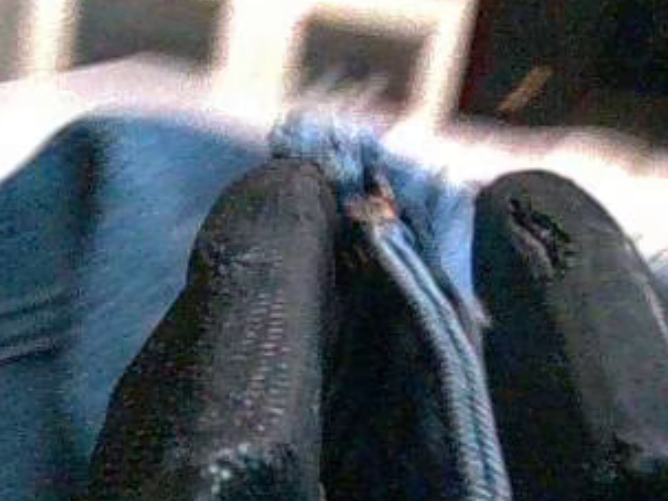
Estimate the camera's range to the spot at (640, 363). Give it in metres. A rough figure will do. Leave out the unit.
0.06
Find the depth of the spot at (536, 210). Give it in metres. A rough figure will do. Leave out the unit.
0.08
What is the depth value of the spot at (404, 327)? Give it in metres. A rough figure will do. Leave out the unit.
0.09
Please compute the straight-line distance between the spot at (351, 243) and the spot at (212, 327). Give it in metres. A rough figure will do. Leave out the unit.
0.03
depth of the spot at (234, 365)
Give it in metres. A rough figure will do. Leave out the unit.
0.06
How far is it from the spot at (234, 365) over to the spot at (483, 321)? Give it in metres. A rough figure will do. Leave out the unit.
0.03
